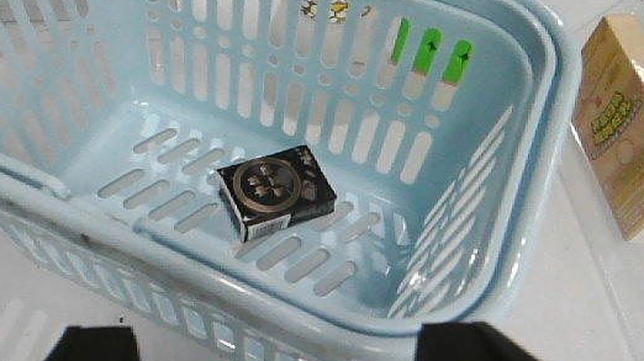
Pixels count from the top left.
Query: The small black box at pixel (276,190): how wide? No need to be exact. Use a full sentence.
Result: The estimated width of the small black box at pixel (276,190) is 7 cm.
Query: Find the distance between the tan box at pixel (617,122) and the small black box at pixel (276,190). No need to be exact. Use a full sentence.
Result: Measured in 3D, the distance from the tan box at pixel (617,122) to the small black box at pixel (276,190) is 26 cm.
